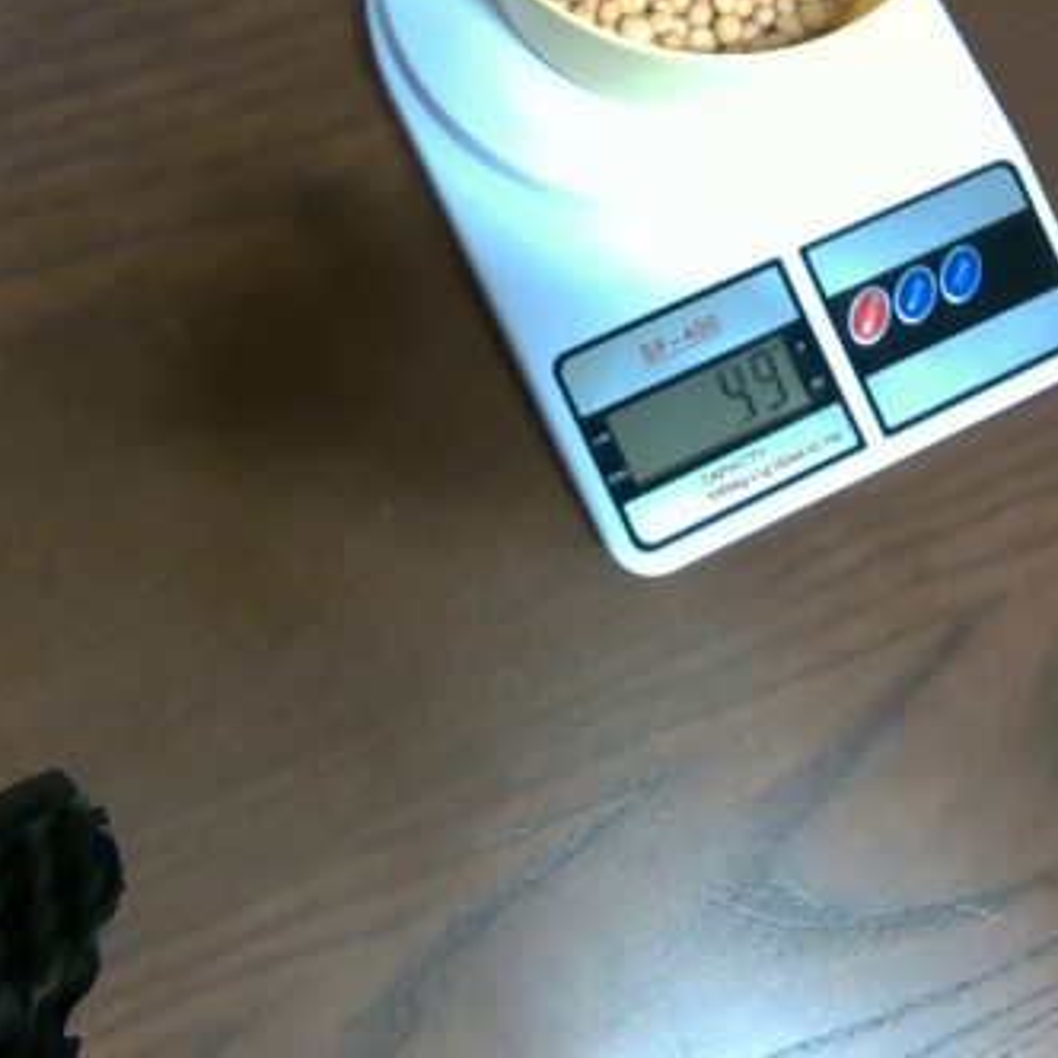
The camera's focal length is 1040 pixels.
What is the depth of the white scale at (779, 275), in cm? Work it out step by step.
True size ≈ 15.1 cm
Opposite edges: (472, 267), (959, 38)
Size in pixels = √((959 − 472)² + (267 − 38)²) = 538 px
Distance from the camera = focal length × true size / size in pixels = 1040 × 15.1 / 538 = 29.2 cm
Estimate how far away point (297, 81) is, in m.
0.295
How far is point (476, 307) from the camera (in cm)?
28.8
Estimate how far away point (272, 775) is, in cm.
26.2
